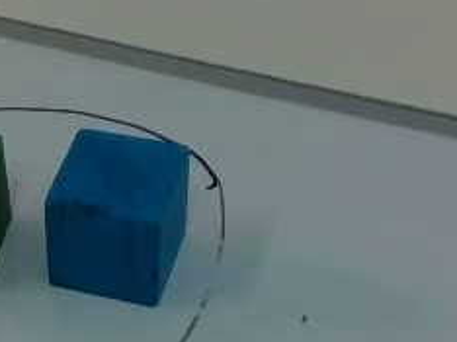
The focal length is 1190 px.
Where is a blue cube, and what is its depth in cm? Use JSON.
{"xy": [116, 202], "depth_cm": 48.0}
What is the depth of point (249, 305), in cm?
51.0
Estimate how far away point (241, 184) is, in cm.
56.2
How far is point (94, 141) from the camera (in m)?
0.504
